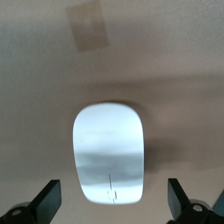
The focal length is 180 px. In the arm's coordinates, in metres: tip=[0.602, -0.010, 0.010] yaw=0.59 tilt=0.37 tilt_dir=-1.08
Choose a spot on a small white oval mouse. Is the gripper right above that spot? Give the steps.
Small white oval mouse: at (108, 152)
Spot straight below the gripper: (115, 182)
Error right in the picture ≈ -0.004 m
Error up in the picture ≈ 0.032 m
Picture right, in the arm's axes = (cos(yaw), sin(yaw)) = (cos(0.59), sin(0.59)) = (0.831, 0.556)
Picture up, in the arm's axes = (-sin(yaw), cos(yaw)) = (-0.556, 0.831)
Move = error right · picture right + error up · picture up = -0.004 · (0.831, 0.556) + 0.032 · (-0.556, 0.831) = (-0.021, 0.024) m
New position = tip + move = (0.602, -0.010) + (-0.021, 0.024) = (0.581, 0.014) m
Length of the move = √((-0.021)² + 0.024²) = 0.032 m
Lined up (within 0.02 m)? 0.032 ≥ 0.02, so no
